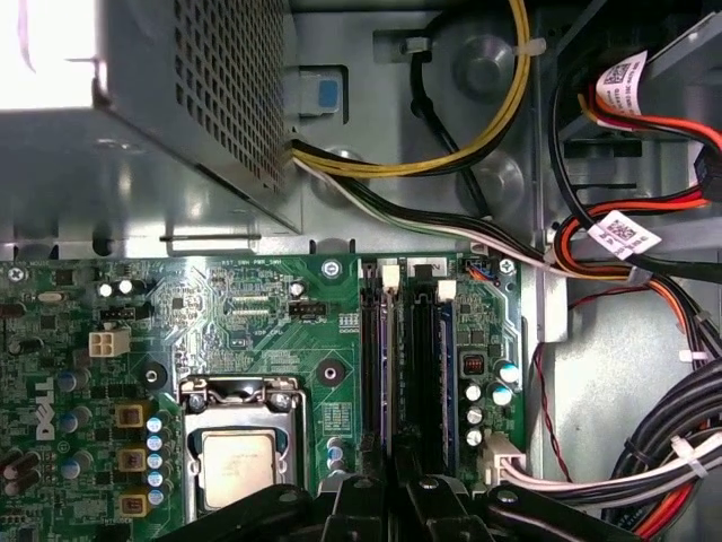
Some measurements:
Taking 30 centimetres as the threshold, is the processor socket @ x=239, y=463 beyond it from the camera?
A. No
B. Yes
A
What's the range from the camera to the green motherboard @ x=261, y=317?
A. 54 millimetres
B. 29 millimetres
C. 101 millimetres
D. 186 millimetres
D
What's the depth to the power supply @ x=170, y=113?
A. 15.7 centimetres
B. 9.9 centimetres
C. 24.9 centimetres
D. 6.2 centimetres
D
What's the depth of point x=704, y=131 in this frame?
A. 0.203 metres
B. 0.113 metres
B
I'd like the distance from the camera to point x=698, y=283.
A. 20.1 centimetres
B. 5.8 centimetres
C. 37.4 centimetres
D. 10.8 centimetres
A
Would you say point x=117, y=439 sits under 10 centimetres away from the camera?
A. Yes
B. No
B
